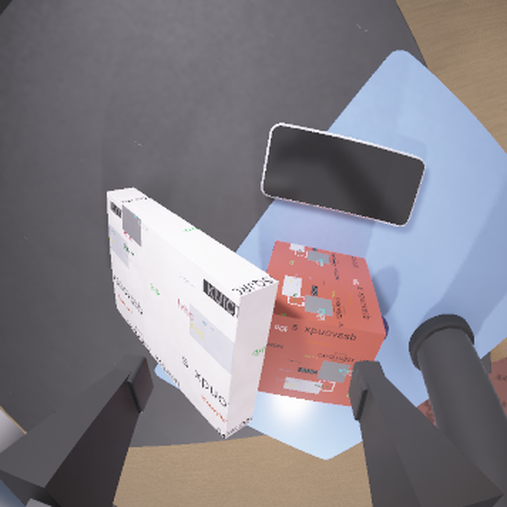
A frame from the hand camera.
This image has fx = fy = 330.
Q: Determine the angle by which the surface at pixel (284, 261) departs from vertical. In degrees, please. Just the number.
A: 0
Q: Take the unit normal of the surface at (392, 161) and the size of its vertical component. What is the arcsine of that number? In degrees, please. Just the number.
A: 90
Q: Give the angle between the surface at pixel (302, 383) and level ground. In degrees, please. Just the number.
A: 0
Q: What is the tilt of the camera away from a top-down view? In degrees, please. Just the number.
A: 27
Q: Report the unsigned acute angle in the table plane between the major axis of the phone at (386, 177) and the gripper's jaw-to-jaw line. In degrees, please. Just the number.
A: 10
